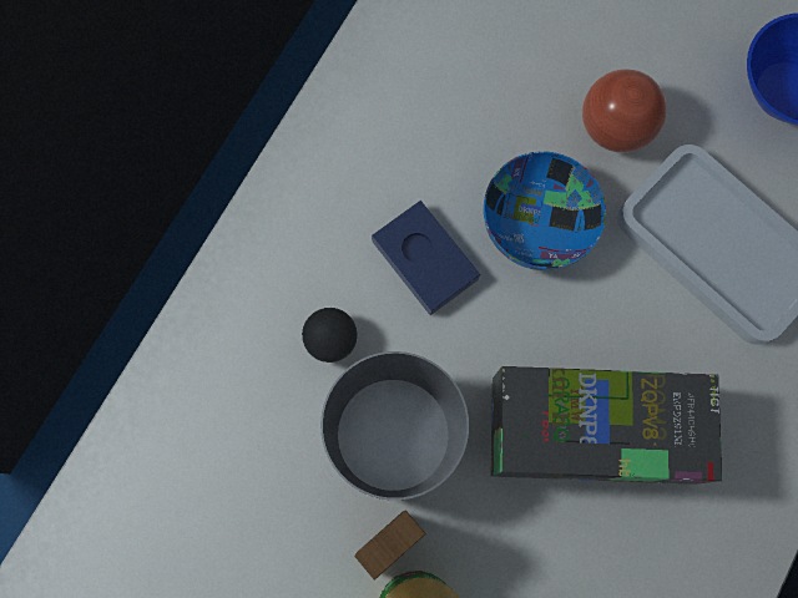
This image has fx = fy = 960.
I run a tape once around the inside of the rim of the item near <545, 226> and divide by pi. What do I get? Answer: 9.4 cm
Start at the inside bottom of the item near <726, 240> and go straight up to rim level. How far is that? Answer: 1.0 cm
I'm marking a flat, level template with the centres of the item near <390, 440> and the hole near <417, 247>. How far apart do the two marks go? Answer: 14.8 cm
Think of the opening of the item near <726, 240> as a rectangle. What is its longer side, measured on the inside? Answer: 14.5 cm
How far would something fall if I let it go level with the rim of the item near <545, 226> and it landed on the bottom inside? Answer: 3.6 cm
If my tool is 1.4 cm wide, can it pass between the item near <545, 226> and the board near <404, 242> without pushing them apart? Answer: yep
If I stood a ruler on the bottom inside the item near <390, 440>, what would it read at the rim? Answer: 8.0 cm
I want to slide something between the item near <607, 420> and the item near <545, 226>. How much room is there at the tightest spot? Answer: 8.2 cm
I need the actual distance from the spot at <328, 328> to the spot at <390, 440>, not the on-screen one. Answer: 10.1 cm
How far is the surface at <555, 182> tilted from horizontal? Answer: 49 deg
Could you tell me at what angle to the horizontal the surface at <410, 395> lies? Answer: 0 deg
